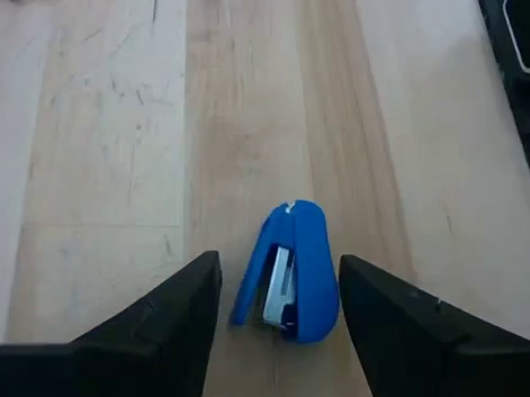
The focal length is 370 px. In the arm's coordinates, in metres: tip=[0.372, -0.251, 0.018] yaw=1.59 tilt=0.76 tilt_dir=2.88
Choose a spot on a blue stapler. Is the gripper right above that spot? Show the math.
Blue stapler: pixel (288, 270)
Spot straight below the gripper: (280, 269)
Gap right in the image ≈ 0.001 m
Gap up in the image ≈ -0.001 m
Image right, in the arm's axes = (cos(yaw), sin(yaw)) = (cos(1.59), sin(1.59)) = (-0.019, 1.000)
Image up, in the arm's axes = (-sin(yaw), cos(yaw)) = (-1.000, -0.019)
Move = gap right × image right + gap up × image up = 0.001 × (-0.019, 1.000) + (-0.001) × (-1.000, -0.019) = (0.001, 0.001) m
Goal = tip + move = (0.372, -0.251) + (0.001, 0.001) = (0.373, -0.250) m
Length of the move = √(0.001² + 0.001²) = 0.001 m
Lined up (within 0.02 m)? 0.001 < 0.02, so yes
